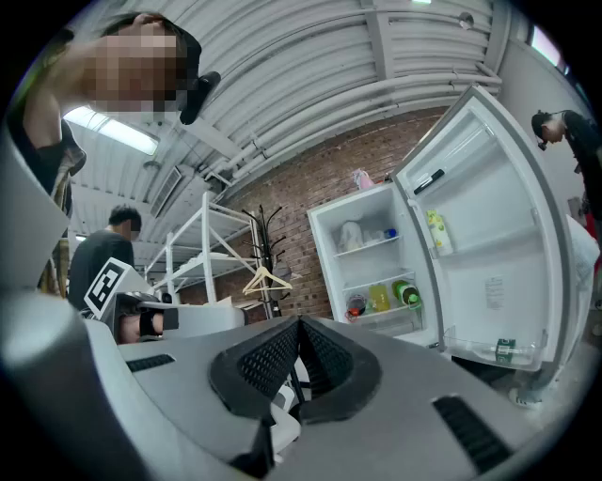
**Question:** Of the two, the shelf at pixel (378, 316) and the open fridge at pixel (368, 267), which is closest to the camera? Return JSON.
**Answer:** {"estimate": "shelf"}

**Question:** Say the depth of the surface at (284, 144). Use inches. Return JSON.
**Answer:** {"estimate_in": 53.7}

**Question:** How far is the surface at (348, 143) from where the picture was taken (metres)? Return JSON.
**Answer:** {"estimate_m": 1.354}

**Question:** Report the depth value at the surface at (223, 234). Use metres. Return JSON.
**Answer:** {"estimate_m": 1.621}

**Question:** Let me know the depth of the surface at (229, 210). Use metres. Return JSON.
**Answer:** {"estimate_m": 1.365}

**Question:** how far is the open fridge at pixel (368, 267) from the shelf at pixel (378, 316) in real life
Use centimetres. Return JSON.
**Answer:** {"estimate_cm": 38.8}

